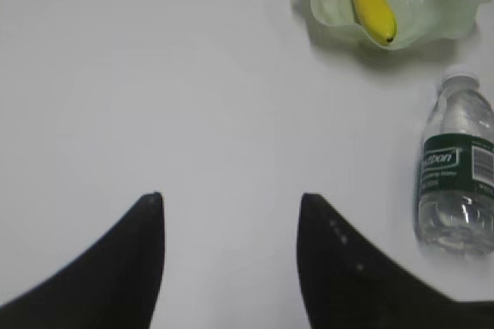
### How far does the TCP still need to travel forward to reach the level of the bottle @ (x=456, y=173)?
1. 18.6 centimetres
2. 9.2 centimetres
1. 18.6 centimetres

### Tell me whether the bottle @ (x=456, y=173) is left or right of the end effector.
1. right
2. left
1. right

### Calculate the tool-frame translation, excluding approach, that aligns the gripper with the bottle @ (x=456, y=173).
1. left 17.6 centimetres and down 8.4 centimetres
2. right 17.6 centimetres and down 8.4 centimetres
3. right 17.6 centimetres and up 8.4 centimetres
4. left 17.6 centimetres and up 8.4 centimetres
2. right 17.6 centimetres and down 8.4 centimetres

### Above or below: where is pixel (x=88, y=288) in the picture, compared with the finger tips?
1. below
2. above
1. below

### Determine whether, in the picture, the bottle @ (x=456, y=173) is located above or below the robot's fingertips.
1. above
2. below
1. above

